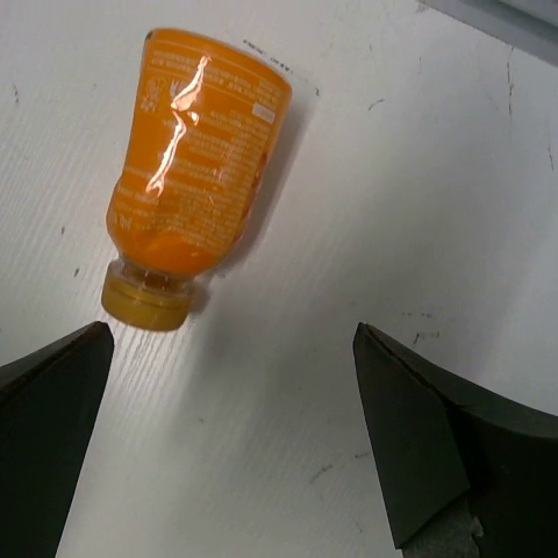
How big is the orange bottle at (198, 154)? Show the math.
Physical size: about 11.5 cm
Edge pixels: (160, 329), (223, 44)
Apparent size = sqrt((223 - 160)^2 + (329 - 44)^2) = 292 px
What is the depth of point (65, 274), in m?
0.232
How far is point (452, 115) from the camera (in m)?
0.220
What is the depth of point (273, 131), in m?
0.179
